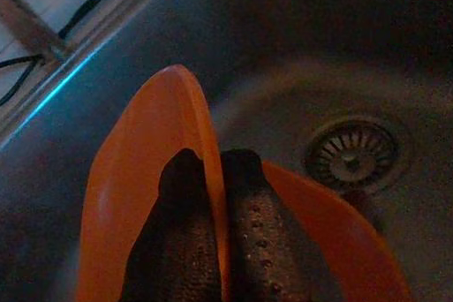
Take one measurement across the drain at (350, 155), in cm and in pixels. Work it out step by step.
Physical size: about 7.5 cm
Edge pixels: (331, 126), (370, 185)
Apparent size = sqrt((370 - 331)^2 + (185 - 126)^2) = 71 px
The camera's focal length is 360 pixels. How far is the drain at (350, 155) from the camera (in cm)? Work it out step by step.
Depth = focal length * physical size / apparent size = 360 * 7.5 / 71 = 38.0 cm
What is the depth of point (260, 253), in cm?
6.1
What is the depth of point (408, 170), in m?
0.323
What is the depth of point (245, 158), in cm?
8.2
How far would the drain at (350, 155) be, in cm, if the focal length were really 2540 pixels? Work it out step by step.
Depth = focal length * physical size / apparent size = 2540 * 7.5 / 71 = 268.3 cm
